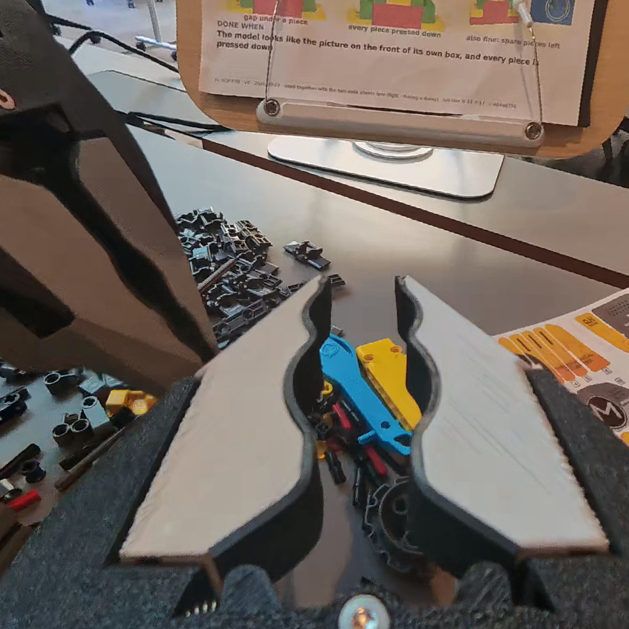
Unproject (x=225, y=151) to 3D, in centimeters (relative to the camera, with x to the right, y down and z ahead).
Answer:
(-8.5, -16.4, 48.6)

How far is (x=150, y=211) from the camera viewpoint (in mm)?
171

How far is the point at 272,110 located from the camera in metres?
0.35

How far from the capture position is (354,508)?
0.19 metres

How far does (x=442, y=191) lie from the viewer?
1.320 ft

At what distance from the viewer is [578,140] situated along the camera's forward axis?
334mm

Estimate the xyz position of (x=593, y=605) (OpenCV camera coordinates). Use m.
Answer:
(0.035, 0.036, 0.052)

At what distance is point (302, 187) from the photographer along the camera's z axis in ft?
1.37

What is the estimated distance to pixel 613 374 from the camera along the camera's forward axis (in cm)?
24.0

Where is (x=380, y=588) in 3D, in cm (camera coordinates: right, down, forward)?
(2.6, 10.2, 16.5)

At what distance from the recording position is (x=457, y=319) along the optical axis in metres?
0.11

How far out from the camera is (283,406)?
8.7 centimetres
